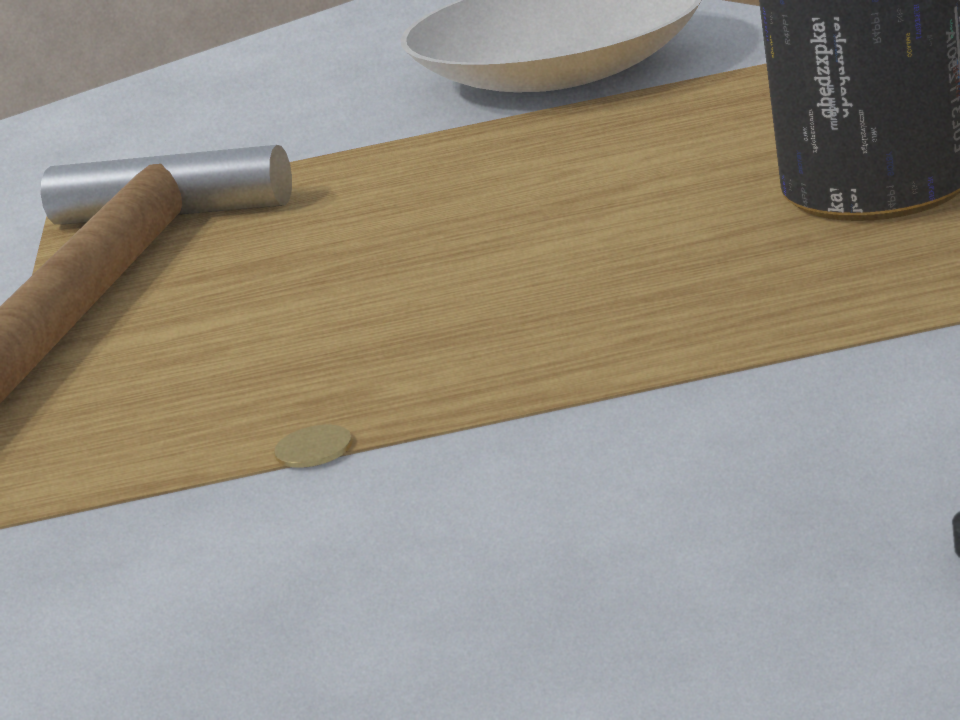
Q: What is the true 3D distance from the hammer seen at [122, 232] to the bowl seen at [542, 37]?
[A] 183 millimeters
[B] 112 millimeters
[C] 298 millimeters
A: [C] 298 millimeters
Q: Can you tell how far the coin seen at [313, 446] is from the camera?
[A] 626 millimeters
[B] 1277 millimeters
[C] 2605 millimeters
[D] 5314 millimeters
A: [A] 626 millimeters
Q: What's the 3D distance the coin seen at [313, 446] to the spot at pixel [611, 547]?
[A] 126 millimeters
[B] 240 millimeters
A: [A] 126 millimeters
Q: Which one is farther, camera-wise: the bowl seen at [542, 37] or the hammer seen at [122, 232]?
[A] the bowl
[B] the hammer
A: [A] the bowl
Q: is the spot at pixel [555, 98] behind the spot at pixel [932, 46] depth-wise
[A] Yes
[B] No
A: [A] Yes
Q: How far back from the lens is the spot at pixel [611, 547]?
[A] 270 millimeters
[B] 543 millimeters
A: [B] 543 millimeters
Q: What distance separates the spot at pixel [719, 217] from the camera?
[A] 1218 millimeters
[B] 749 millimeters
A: [B] 749 millimeters
